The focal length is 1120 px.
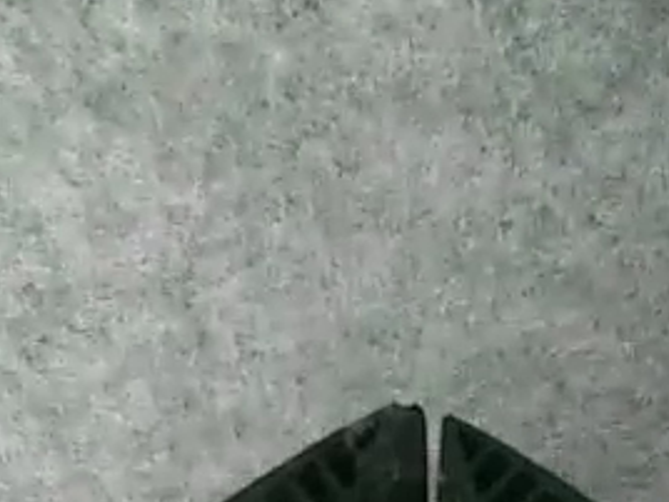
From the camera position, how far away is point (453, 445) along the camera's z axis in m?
0.127

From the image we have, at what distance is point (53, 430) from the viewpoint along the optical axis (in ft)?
0.821

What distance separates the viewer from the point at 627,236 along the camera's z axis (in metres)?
0.209

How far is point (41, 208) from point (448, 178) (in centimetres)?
7.8

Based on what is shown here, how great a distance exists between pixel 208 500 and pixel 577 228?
0.103m

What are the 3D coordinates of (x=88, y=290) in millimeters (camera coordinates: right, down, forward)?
(-48, 8, 233)

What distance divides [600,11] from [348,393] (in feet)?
0.307

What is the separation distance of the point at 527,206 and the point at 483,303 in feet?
0.075

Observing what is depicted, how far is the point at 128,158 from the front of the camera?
0.219 meters

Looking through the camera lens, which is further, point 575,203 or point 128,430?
point 128,430

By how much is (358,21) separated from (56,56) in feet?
0.180

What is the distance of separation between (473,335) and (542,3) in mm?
68

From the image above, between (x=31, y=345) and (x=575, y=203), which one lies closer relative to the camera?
(x=575, y=203)

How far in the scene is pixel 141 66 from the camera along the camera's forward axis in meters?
0.210

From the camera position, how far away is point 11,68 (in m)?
0.214

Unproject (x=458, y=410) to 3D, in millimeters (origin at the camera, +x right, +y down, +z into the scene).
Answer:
(25, 33, 232)

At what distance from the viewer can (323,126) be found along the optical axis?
0.209 m

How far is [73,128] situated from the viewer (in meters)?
0.218

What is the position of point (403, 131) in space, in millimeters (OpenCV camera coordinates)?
(13, -22, 207)

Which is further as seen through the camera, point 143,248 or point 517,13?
point 143,248

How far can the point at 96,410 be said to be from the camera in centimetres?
24.6
